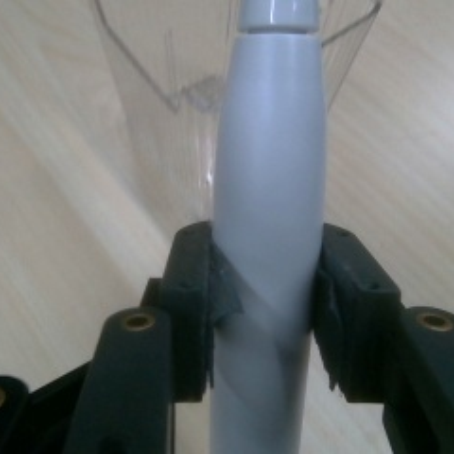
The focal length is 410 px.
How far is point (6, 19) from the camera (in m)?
0.314
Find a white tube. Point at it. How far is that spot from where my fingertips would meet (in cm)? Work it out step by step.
Where the fingertips would meet: pixel (255, 250), depth ≈ 11.2 cm
White tube: pixel (271, 139), depth ≈ 8.0 cm
Ahead = object depth - fingertip depth = 8.0 - 11.2 = -3.2 cm
Right of the fingertips ≈ 0.1 cm
Down from the fingertips ≈ -2.4 cm
Distance = √(ahead² + right² + down²) = √((-3.2)² + 0.1² + (-2.4)²) = 4.0 cm
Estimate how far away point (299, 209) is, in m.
0.083
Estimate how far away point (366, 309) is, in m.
0.072
